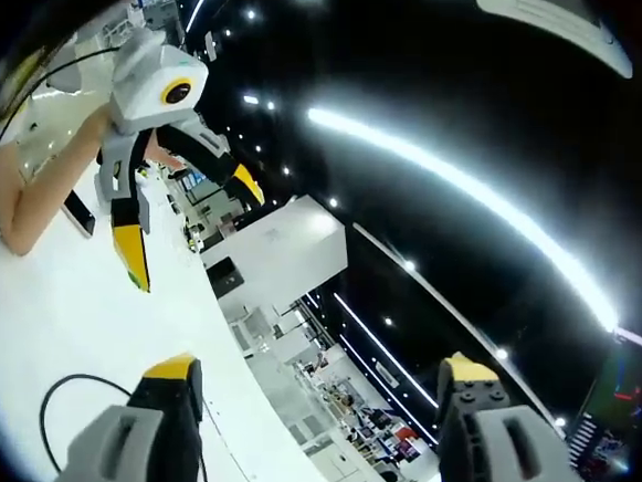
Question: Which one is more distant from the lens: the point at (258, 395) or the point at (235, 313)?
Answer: The point at (235, 313).

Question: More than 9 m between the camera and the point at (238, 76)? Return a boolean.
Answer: False

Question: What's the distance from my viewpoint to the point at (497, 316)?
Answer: ~2.34 m.

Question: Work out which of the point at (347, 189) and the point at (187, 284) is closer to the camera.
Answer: The point at (187, 284).

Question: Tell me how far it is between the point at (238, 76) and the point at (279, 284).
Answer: ~5.11 m.

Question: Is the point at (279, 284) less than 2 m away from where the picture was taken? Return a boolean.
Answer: False

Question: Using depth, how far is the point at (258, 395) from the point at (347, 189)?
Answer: ~3.29 m.

